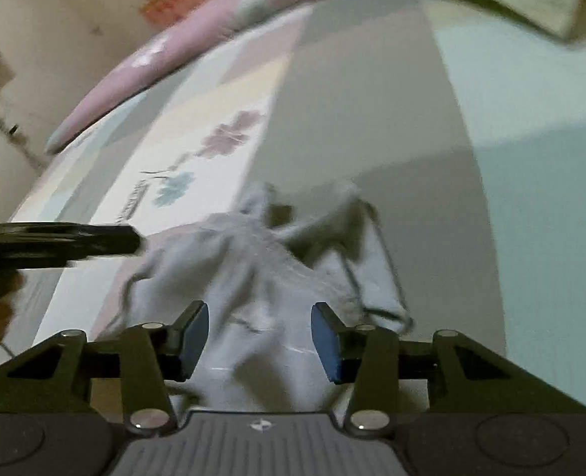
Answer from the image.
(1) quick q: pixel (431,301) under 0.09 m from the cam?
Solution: No
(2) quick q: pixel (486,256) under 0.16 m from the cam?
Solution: No
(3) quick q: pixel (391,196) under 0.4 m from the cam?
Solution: Yes
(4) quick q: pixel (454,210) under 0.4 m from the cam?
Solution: Yes
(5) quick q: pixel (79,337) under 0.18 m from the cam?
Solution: Yes
